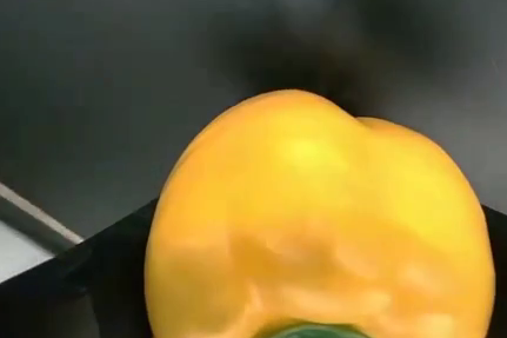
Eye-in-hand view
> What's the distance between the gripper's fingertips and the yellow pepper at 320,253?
4.5 cm
